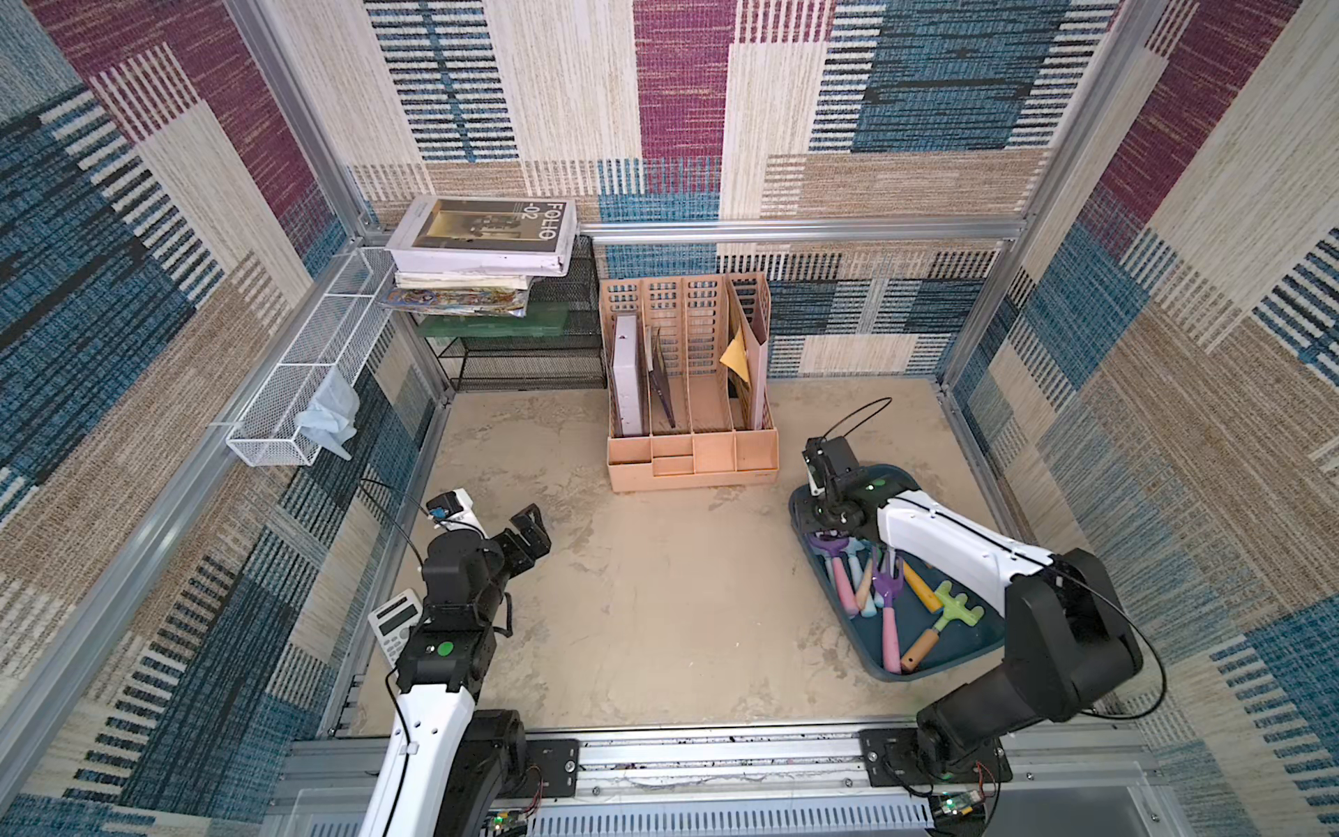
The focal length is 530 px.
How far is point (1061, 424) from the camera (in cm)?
92.0
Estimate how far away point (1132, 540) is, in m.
0.779
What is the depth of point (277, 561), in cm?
75.9
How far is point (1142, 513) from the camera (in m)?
0.759
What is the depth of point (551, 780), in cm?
74.0
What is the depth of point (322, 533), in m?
0.856
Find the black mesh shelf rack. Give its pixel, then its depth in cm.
(572, 360), 122.8 cm
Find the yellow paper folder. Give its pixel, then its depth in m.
(734, 359), 0.912 m
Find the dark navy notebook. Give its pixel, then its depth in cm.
(655, 370), 101.2 cm
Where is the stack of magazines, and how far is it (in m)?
(449, 294), 0.838 m
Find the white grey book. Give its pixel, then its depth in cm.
(627, 364), 97.0 cm
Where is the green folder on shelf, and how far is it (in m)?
(540, 320), 1.032 m
